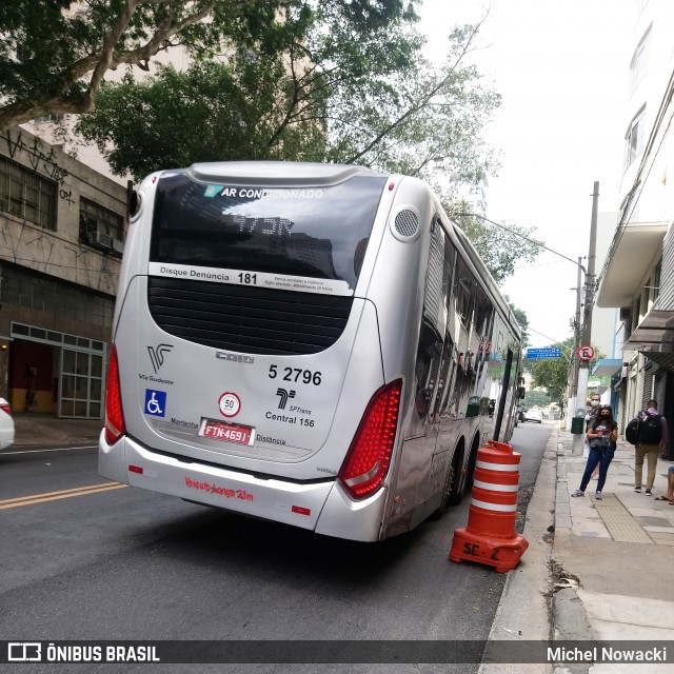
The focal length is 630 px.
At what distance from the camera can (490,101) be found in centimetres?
2070

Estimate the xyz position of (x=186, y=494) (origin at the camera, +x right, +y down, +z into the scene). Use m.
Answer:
(-1.16, 1.22, 4.91)

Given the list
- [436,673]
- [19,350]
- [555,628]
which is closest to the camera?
[436,673]

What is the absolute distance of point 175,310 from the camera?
5.08 meters

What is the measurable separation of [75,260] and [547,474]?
1552cm

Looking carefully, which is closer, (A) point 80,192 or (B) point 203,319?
(B) point 203,319

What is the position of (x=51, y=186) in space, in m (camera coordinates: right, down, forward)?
(-8.78, -4.61, 19.44)

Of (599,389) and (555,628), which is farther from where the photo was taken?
(599,389)

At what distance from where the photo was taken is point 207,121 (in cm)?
1869

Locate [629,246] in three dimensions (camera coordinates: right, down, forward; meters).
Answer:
(9.27, -2.86, 20.08)

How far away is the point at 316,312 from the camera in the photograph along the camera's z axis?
4.64m

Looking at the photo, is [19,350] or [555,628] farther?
[19,350]

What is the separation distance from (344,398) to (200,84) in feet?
54.3

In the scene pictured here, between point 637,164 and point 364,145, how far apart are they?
10.3 metres

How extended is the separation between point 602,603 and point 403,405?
2216mm

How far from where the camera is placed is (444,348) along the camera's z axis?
221 inches

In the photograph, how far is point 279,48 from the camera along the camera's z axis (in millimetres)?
16141

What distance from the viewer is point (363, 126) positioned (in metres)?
20.5

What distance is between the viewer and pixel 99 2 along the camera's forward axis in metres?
13.6

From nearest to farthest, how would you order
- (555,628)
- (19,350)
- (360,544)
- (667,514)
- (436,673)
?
(436,673)
(555,628)
(360,544)
(667,514)
(19,350)

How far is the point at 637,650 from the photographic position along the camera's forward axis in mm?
3982

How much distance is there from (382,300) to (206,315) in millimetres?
1430

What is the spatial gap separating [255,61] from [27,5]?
8326 millimetres
